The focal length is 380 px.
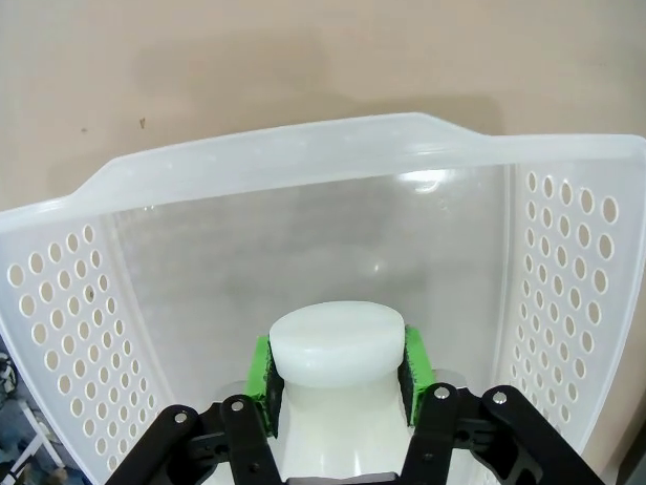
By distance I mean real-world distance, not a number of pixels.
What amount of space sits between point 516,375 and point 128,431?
7.71 inches

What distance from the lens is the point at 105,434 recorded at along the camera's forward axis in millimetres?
138

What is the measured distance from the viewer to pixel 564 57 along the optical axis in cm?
13.1

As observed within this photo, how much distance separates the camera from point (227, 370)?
0.607 feet

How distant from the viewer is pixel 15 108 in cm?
14.1

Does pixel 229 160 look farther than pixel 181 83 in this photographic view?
No

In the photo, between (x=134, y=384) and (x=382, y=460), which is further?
(x=134, y=384)

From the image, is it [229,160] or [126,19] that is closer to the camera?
[229,160]

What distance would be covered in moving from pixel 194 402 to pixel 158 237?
0.322ft

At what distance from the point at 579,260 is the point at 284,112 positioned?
0.409ft

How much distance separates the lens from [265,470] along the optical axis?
0.083 meters

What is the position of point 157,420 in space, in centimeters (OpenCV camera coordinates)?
(-5.2, 5.6, 10.3)

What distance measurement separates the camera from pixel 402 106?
0.470 feet

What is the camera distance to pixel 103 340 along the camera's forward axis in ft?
0.495

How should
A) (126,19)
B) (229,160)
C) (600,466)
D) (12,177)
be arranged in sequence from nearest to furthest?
1. (229,160)
2. (126,19)
3. (12,177)
4. (600,466)

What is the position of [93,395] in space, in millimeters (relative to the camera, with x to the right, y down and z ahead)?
(-101, 67, 137)

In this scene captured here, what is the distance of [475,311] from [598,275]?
0.074 metres

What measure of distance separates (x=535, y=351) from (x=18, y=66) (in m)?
0.288

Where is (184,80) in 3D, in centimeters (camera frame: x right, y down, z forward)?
(-5.7, -6.7, 14.1)

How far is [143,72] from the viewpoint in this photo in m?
0.139

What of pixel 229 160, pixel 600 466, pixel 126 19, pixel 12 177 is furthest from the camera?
pixel 600 466

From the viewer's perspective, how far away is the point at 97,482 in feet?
0.406

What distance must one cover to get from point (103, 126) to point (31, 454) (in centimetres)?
231.9
